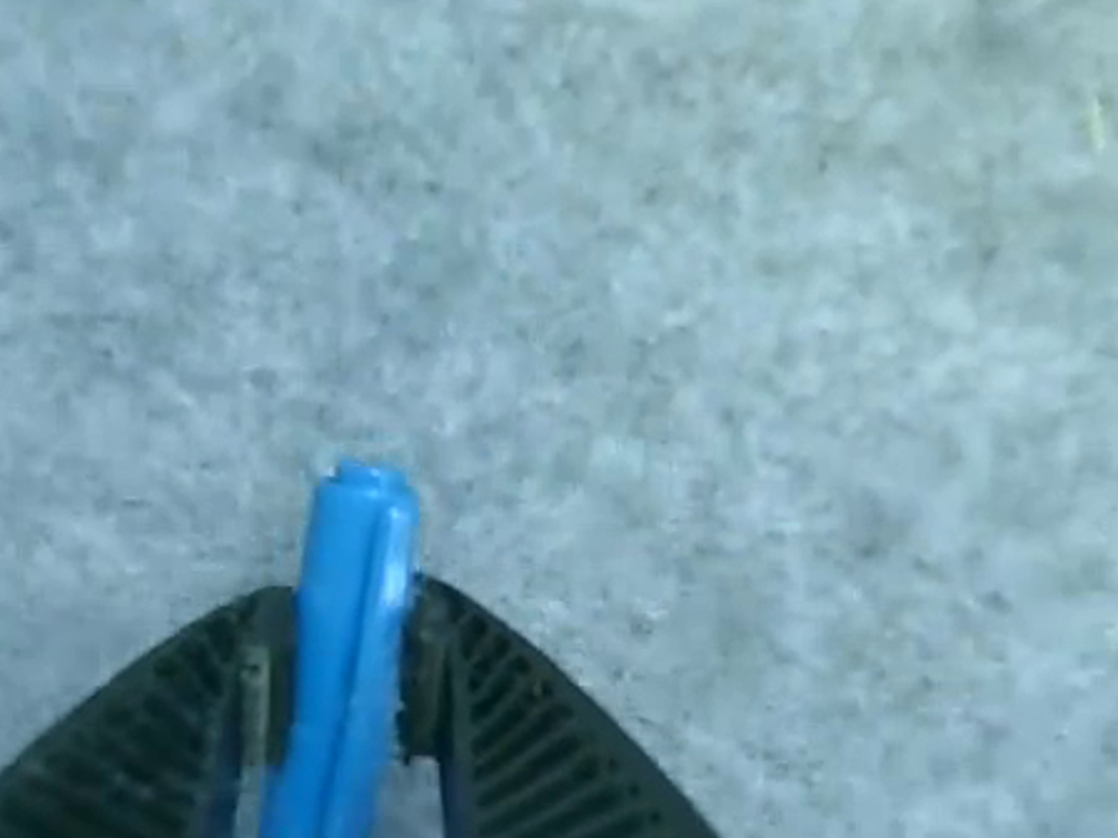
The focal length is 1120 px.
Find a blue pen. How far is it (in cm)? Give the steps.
Position in the image: (355, 594)
Edge pixels: (289, 731), (392, 748)
Size in the image = √((392 − 289)² + (748 − 731)²) = 104 px
True size ≈ 1.2 cm
Distance = focal length × true size / size in the image = 1120 × 1.2 / 104 = 12.9 cm
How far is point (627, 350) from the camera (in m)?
0.137
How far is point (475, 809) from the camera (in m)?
0.094
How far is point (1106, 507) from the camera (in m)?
0.135
